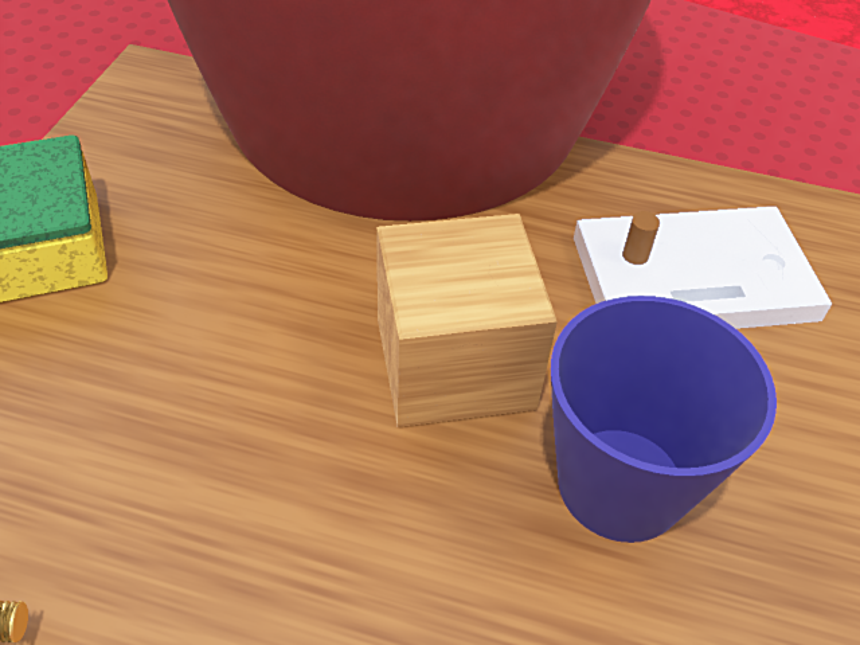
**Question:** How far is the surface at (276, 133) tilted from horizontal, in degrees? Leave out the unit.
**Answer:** 76

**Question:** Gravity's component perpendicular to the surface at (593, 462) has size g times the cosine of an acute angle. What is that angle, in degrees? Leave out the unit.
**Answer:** 80

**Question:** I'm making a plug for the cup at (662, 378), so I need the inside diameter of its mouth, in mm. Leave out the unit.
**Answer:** 63

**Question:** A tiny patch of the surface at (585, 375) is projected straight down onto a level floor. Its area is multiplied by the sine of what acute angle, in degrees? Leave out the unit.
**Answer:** 11

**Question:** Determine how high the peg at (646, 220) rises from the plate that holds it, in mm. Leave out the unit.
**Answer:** 20

